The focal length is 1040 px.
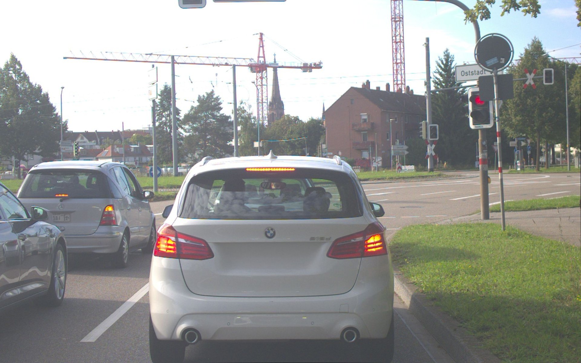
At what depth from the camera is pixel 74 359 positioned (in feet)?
26.7

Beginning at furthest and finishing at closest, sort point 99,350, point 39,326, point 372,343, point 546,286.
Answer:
point 546,286 → point 39,326 → point 99,350 → point 372,343

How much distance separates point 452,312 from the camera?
936 cm

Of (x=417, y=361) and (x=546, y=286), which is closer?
(x=417, y=361)

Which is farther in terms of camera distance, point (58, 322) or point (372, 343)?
point (58, 322)

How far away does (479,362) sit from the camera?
23.5ft

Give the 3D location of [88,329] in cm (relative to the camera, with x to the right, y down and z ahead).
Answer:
(-184, 139, 954)

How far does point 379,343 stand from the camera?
705cm

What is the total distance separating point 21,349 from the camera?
337 inches

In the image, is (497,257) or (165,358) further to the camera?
(497,257)

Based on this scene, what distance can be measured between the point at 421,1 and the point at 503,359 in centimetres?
1839

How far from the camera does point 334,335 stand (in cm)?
692

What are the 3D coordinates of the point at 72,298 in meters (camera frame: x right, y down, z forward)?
(-2.40, 1.33, 11.52)

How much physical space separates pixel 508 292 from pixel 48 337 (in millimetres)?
4412

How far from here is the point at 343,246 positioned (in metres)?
7.00

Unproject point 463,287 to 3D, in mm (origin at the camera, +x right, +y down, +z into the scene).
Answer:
(1827, 1144, 10838)

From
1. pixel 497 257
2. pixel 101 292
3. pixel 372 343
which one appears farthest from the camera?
pixel 497 257

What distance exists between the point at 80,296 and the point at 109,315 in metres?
1.58

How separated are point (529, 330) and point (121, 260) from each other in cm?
793

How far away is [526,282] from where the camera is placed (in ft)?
36.3

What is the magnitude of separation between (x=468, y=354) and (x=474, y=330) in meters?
0.76

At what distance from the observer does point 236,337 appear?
693 cm

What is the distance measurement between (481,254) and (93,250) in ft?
17.7
